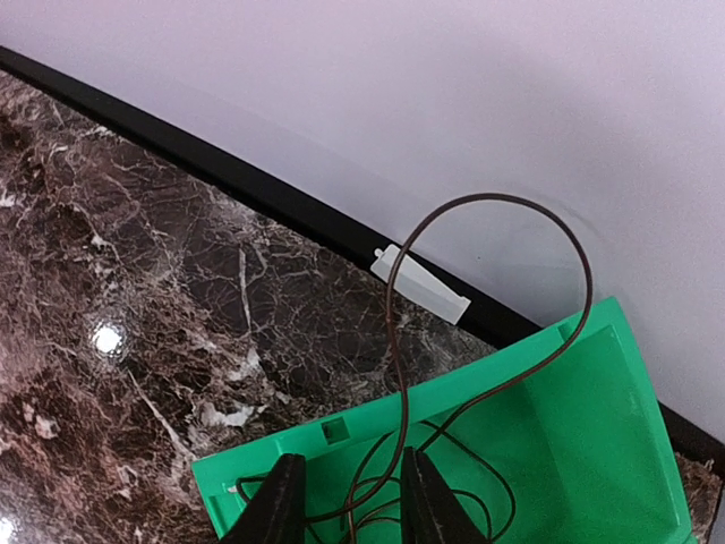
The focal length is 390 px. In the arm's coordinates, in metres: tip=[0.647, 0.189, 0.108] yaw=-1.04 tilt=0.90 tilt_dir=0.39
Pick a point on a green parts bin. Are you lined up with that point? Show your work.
Green parts bin: at (574, 436)
Going straight down, the gripper lands at: (323, 459)
Offset right in the image ≈ 0.125 m
Offset up in the image ≈ 0.001 m
Image right, in the arm's axes = (cos(yaw), sin(yaw)) = (cos(-1.04), sin(-1.04)) = (0.506, -0.862)
Image up, in the arm's axes = (-sin(yaw), cos(yaw)) = (0.862, 0.506)
Move = offset right × image right + offset up × image up = 0.125 × (0.506, -0.862) + 0.001 × (0.862, 0.506) = (0.064, -0.107) m
Goal = tip + move = (0.647, 0.189) + (0.064, -0.107) = (0.711, 0.082) m
Distance to move = √(0.064² + (-0.107)²) = 0.125 m
Lined up (within 0.02 m)? 0.125 ≥ 0.02, so no
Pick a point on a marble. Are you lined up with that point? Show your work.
Marble: at (177, 329)
Going straight down, the gripper lands at: (323, 459)
Offset right in the image ≈ -0.076 m
Offset up in the image ≈ 0.060 m
Image right, in the arm's axes = (cos(yaw), sin(yaw)) = (cos(-1.04), sin(-1.04)) = (0.506, -0.862)
Image up, in the arm's axes = (-sin(yaw), cos(yaw)) = (0.862, 0.506)
Move = offset right × image right + offset up × image up = -0.076 × (0.506, -0.862) + 0.060 × (0.862, 0.506) = (0.013, 0.096) m
Goal = tip + move = (0.647, 0.189) + (0.013, 0.096) = (0.660, 0.285) m
Distance to move = √(0.013² + 0.096²) = 0.097 m
Lined up (within 0.02 m)? 0.097 ≥ 0.02, so no
